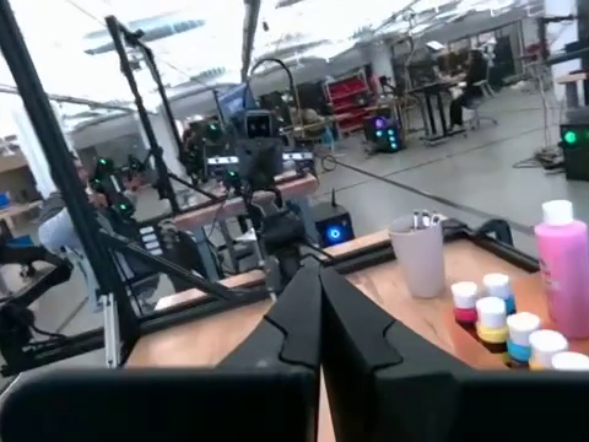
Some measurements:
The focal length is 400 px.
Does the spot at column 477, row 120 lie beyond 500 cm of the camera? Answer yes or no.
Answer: yes
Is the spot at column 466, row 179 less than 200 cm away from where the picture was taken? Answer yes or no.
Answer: no
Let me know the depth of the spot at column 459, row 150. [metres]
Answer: approx. 5.348 m
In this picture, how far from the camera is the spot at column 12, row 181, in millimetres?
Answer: approx. 4803 mm
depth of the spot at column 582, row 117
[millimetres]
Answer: approx. 3271 mm
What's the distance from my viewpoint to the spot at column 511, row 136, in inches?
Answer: approx. 208.5 in
